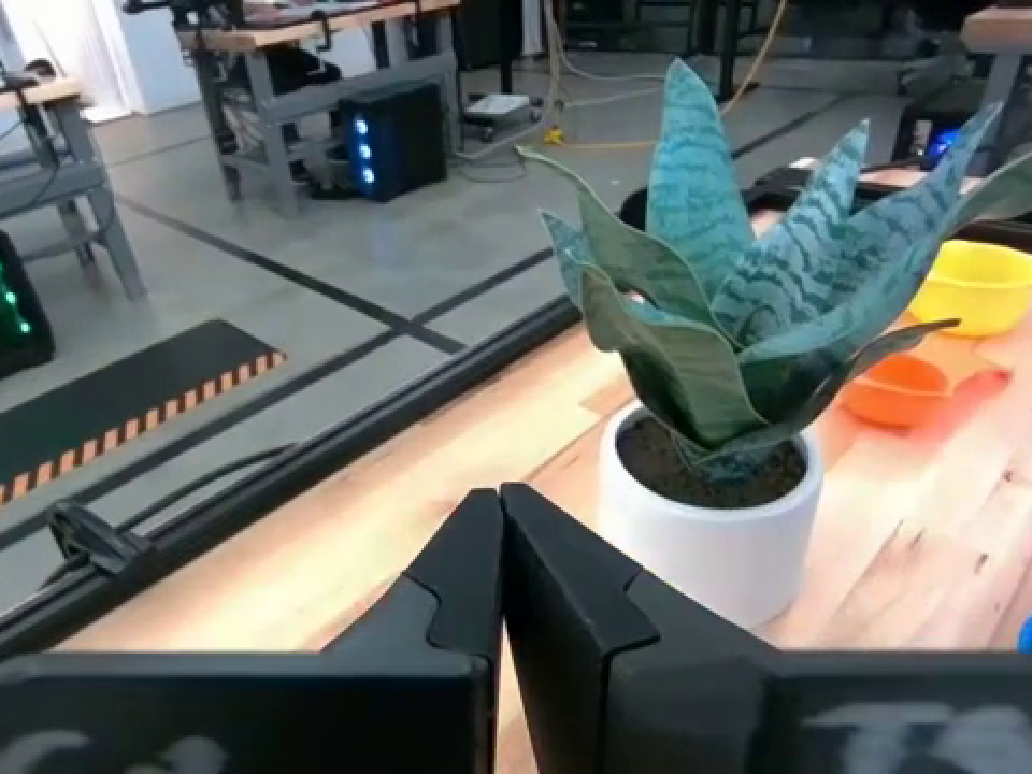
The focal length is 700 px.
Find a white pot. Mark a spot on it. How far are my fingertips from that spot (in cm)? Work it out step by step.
Where the fingertips would meet: pixel (495, 516), depth: about 11.0 cm
White pot: pixel (727, 555), depth: about 29.5 cm
Forward = object depth - fingertip depth = 29.5 - 11.0 = 18.5 cm
Right of the fingertips: about 11.6 cm
Down from the fingertips: about 4.9 cm
Total distance = sqrt(forward^2 + right^2 + down^2) = sqrt(18.5^2 + 11.6^2 + 4.9^2) = 22.4 cm
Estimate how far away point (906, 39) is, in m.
4.177
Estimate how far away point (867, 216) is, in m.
0.284
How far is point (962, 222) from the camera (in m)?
0.186
